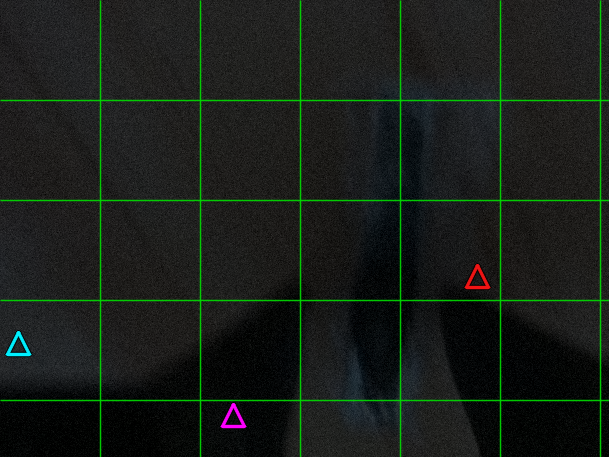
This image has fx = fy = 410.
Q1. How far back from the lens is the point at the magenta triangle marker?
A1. Roughly 5.5 centimeters.

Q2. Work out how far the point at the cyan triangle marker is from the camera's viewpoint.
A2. Roughly 11.2 centimeters.

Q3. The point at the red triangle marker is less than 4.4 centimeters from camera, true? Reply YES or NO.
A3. NO.

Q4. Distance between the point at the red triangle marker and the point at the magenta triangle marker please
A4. Roughly 6.1 centimeters.

